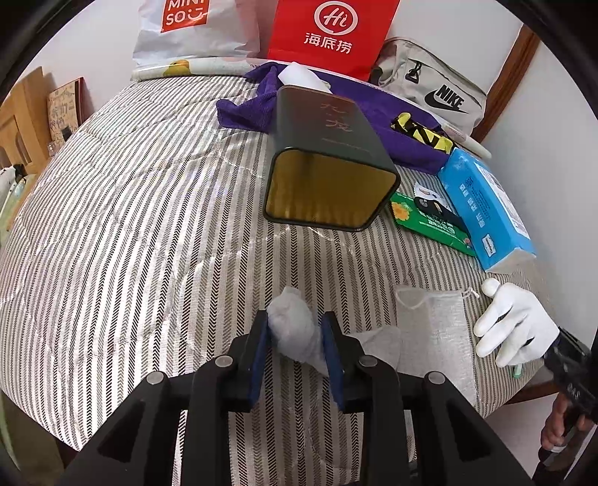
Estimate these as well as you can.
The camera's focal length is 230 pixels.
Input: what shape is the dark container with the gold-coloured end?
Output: Rectangular box with rounded corners
Input: From where this photo was taken, how far away is the green packet at 422,221? [centimetres] Leave out the unit.
Output: 18.5
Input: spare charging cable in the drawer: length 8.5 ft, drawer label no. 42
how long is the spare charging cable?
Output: 8.5 ft
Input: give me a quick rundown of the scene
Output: A wide-angle view looks down on a surface with a striped cover, with a dark two-finger gripper at the bottom around a crumpled white cloth or tissue. Further back are a dark tin-like container, a purple cloth, a green packet, a blue box and several bags. A white robotic-looking hand comes in from the right, with a person's hand below it.
